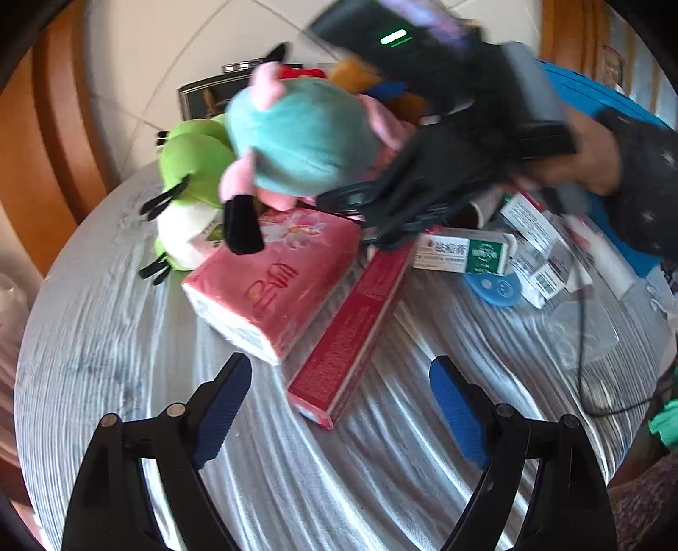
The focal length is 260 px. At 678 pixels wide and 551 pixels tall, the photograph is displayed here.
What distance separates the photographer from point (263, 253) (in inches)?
7.25

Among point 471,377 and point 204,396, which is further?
point 471,377

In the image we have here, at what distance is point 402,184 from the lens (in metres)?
0.124

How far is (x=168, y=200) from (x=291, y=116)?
100 mm

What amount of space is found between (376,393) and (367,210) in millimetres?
120

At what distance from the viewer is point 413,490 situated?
4.83 inches

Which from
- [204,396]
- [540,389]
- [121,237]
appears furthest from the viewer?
[121,237]

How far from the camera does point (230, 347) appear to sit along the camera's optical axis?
190 millimetres

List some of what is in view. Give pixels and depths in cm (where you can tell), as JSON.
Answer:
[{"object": "grey table", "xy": [106, 339]}, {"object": "long red carton", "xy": [352, 331], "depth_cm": 15.5}]

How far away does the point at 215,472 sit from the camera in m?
0.126

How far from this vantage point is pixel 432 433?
0.486 feet

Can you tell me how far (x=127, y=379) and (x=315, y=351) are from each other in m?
0.178

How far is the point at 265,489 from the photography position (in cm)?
12.3

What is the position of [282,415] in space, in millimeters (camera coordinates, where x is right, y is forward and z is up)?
(-37, 158, -87)

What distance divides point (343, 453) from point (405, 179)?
16.4cm

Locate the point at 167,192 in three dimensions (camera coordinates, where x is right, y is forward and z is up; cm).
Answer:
(-11.7, 14.3, 6.5)

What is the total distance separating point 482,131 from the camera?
0.082 m

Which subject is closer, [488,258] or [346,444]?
[346,444]
